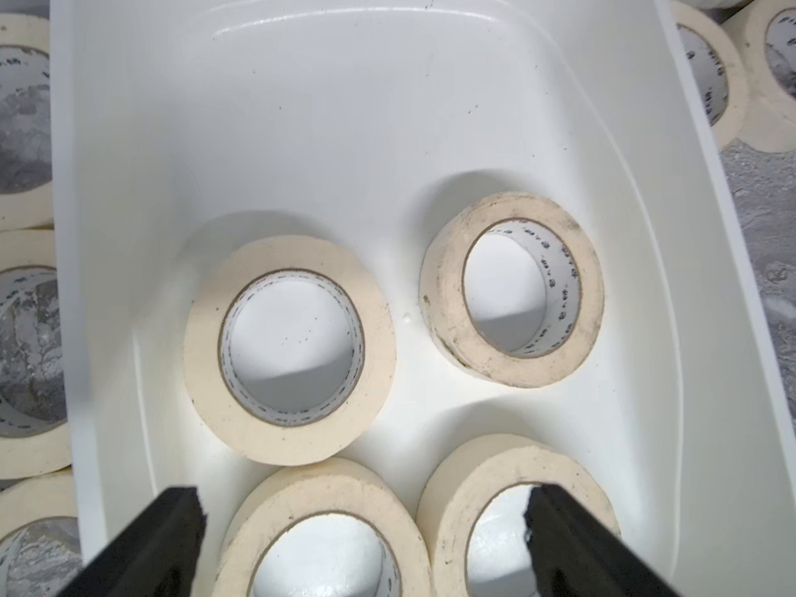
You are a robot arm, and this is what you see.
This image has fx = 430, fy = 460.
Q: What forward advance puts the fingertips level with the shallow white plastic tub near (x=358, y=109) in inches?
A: 10.0 inches
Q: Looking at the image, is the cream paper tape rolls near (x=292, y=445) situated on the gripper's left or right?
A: left
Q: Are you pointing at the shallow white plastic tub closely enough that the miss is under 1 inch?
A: no
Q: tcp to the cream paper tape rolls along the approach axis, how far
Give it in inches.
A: 4.0 inches
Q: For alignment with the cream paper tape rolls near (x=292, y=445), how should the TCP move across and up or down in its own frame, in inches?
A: 1.5 inches left, then 3.7 inches down
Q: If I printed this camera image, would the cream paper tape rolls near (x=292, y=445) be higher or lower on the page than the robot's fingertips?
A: higher
